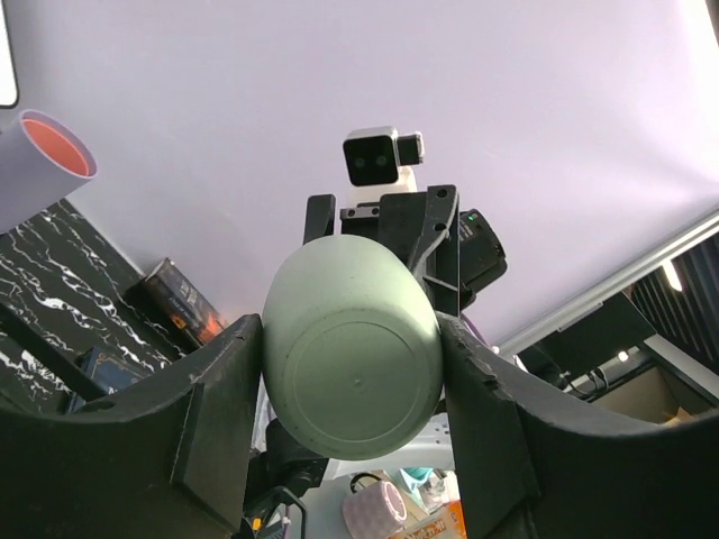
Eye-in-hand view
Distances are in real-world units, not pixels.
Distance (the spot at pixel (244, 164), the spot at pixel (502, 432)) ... 70.8 cm
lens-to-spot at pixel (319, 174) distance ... 74.2 cm
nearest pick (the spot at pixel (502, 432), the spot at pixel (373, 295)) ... the spot at pixel (502, 432)
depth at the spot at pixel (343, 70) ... 68.1 cm
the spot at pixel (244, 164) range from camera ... 72.6 cm
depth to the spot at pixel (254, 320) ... 14.0 cm
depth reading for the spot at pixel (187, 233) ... 75.8 cm
